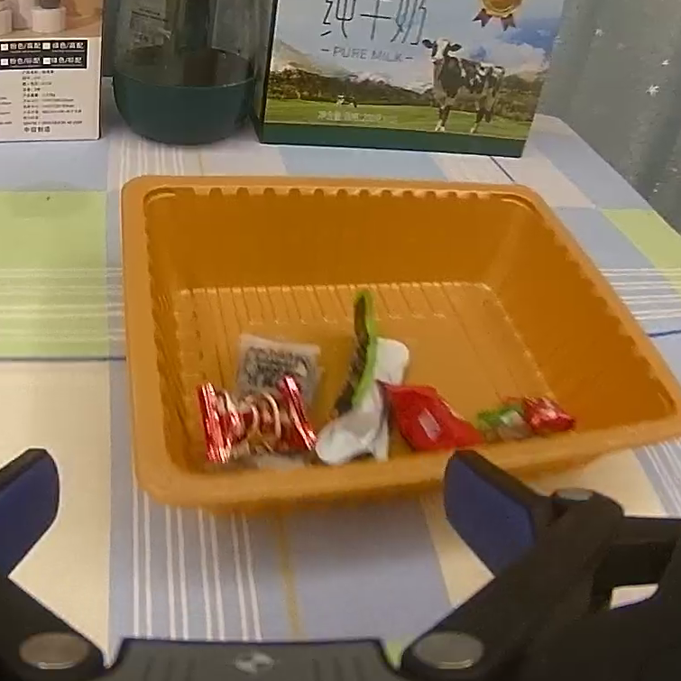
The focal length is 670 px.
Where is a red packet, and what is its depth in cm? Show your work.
Pixel: (426, 417)
Opposite edges: (406, 443), (445, 401)
Span in the image = sqrt((445 - 406)**2 + (443 - 401)**2) = 57 px
Physical span ~ 2.9 cm
Distance from the camera = focal length * physical span / span in the image = 670 * 2.9 / 57 = 34.1 cm
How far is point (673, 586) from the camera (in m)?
0.063
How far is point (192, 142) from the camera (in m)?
0.569
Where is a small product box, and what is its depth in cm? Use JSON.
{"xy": [24, 27], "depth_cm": 49.3}
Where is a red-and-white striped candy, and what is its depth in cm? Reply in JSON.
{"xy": [250, 419], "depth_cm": 29.0}
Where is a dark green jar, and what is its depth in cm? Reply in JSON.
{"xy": [187, 50], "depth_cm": 51.8}
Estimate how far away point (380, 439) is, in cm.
32.0
